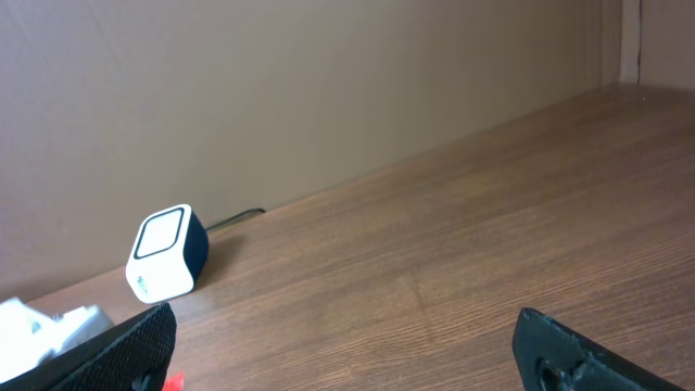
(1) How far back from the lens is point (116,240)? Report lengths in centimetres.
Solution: 63.1 centimetres.
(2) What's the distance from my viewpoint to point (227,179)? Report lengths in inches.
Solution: 23.9 inches.
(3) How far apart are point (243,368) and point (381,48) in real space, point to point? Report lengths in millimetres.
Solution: 469 millimetres.
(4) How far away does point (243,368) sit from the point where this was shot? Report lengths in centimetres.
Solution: 33.3 centimetres.
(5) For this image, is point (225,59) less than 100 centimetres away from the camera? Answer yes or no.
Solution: Yes.
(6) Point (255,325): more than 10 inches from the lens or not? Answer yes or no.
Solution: Yes.
